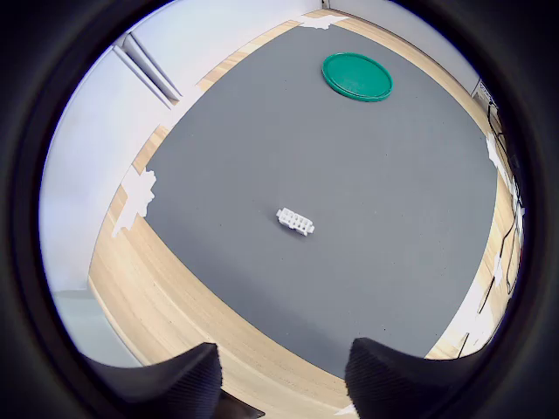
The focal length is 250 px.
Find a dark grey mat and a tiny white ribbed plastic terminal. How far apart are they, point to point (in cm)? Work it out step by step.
Dark grey mat: pixel (367, 192), depth ≈ 20.4 cm
Tiny white ribbed plastic terminal: pixel (295, 221), depth ≈ 18.7 cm
Offset across the image ≈ 6.8 cm
Depth offset = 20.4 - 18.7 = 1.7 cm
Straight-line distance = √(offset across the image² + depth offset²) = √(6.8² + 1.7²) = 7.0 cm
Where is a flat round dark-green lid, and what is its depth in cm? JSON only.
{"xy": [356, 76], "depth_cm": 21.8}
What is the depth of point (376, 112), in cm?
21.3
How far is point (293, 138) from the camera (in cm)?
21.9
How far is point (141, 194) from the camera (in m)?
0.237
